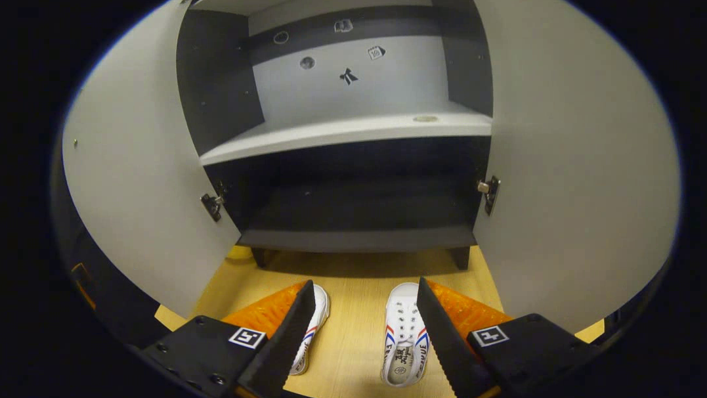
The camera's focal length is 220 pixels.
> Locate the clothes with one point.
I can't find the clothes in this picture.
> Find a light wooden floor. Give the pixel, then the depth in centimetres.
<352, 349>, 27 centimeters
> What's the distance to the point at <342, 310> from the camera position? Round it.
About 34 centimeters from the camera.
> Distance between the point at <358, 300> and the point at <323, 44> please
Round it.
My estimate is 65 centimeters.
